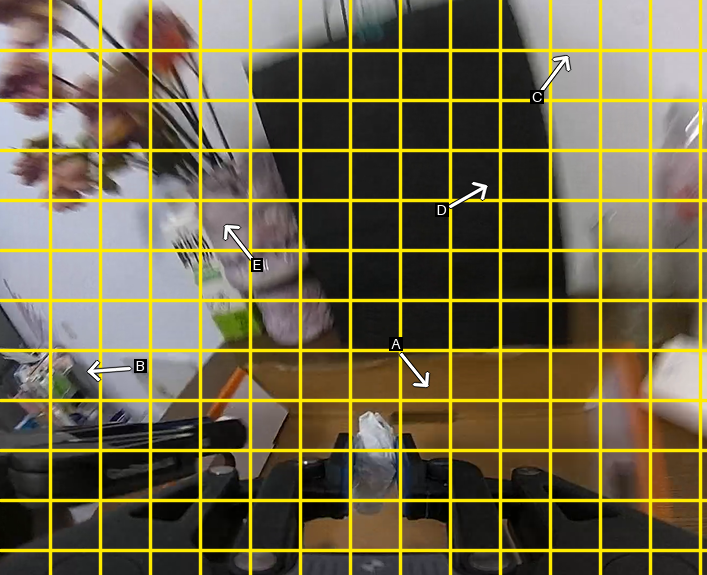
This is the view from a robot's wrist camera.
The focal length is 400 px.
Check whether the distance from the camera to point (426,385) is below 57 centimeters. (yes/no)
Yes
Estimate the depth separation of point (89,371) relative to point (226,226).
Around 100.3 centimeters
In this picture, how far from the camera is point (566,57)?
Around 28.8 centimeters
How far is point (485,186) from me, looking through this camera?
Around 29.3 centimeters
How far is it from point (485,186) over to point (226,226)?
Around 27.1 centimeters
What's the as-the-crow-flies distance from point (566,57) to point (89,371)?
Around 183.6 centimeters
